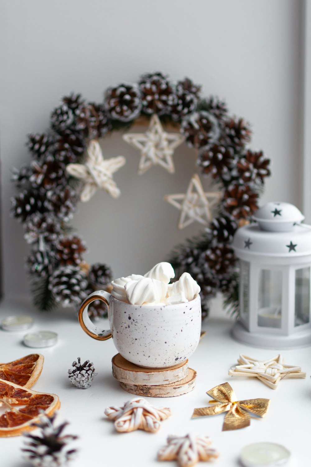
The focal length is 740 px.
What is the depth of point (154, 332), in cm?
66.3
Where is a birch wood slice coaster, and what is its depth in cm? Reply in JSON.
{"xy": [164, 388], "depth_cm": 68.4}
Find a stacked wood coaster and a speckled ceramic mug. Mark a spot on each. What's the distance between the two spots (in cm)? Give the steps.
Stacked wood coaster: at (154, 379), depth ≈ 68.3 cm
Speckled ceramic mug: at (147, 330), depth ≈ 66.3 cm
Difference in the image plane ≈ 4.8 cm
Depth difference = 68.3 - 66.3 = 2.0 cm
Total distance = √(difference in the image plane² + depth difference²) = √(4.8² + 2.0²) = 5.2 cm
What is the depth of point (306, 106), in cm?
90.7
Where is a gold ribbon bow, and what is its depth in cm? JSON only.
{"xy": [232, 407], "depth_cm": 66.2}
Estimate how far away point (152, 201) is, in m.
0.98
